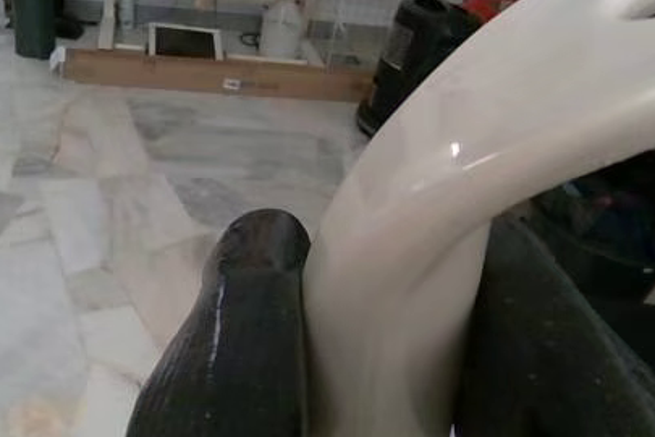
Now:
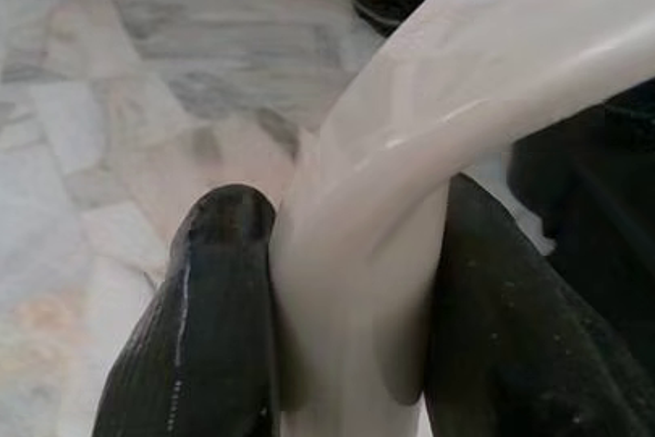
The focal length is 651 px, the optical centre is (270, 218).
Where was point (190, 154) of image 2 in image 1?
[190, 261]
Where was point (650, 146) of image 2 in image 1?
[640, 294]
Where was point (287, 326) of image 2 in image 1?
on the gripper
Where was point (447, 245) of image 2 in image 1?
on the gripper
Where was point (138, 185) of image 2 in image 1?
[138, 290]
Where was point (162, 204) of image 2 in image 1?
[161, 312]
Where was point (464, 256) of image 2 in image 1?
on the gripper
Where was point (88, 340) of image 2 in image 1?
out of view
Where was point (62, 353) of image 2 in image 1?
out of view
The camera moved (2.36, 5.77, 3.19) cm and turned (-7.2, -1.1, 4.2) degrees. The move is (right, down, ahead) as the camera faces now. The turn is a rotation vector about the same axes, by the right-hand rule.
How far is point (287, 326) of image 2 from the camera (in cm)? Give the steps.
Same point in image 1: it moves with the camera, so can't triangulate
Estimated depth ~ 7.2 cm
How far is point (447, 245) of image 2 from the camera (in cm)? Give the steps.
Same point in image 1: it moves with the camera, so can't triangulate
Estimated depth ~ 7.4 cm
